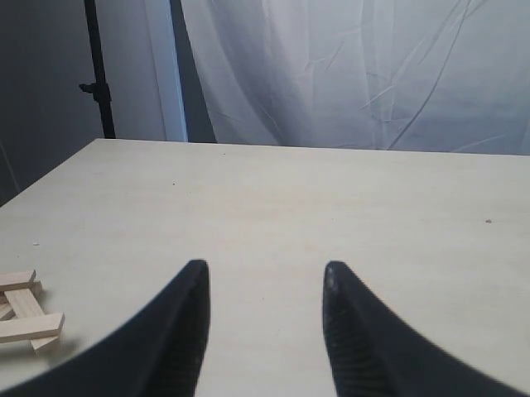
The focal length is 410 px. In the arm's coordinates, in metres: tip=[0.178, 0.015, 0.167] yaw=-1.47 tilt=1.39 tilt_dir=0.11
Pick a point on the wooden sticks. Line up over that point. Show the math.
Wooden sticks: pixel (32, 327)
Going straight down, the gripper lands: below the picture
Error right in the picture ≈ -0.179 m
Error up in the picture ≈ 0.123 m
Picture right, in the arm's axes = (cos(yaw), sin(yaw)) = (cos(-1.47), sin(-1.47)) = (0.101, -0.995)
Picture up, in the arm's axes = (-sin(yaw), cos(yaw)) = (0.995, 0.101)
Move = error right * picture right + error up * picture up = -0.179 * (0.101, -0.995) + 0.123 * (0.995, 0.101) = (0.104, 0.191) m
Target = tip + move = (0.178, 0.015) + (0.104, 0.191) = (0.282, 0.206) m
Length of the move = sqrt(0.104^2 + 0.191^2) = 0.217 m
Lined up before the move (within 0.02 m)? 0.217 >= 0.02, so no
